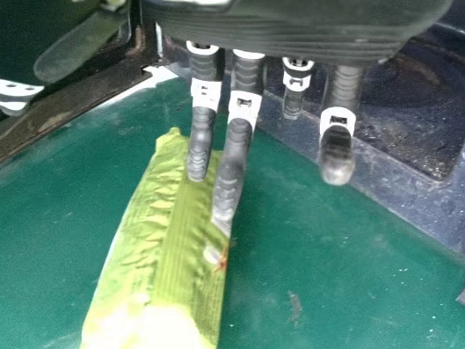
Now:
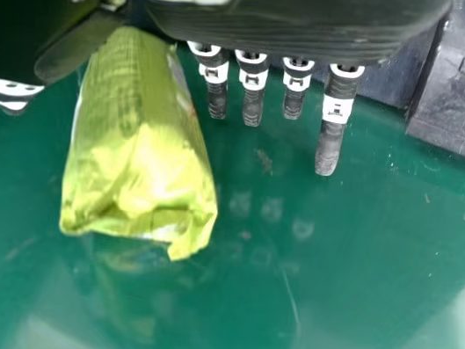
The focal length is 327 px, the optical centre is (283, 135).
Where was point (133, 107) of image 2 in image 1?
[145, 283]
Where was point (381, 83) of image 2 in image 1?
[449, 229]
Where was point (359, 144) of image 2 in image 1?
[403, 299]
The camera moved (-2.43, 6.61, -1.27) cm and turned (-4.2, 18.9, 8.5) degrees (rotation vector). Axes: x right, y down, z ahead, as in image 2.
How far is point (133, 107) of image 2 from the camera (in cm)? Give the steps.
Same point in image 1: (145, 283)
Lens distortion: too large to triangulate
Depth ≈ 10.6 cm
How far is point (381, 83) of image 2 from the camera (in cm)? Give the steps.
Same point in image 1: (449, 229)
Lens distortion: too large to triangulate
Depth ≈ 21.5 cm
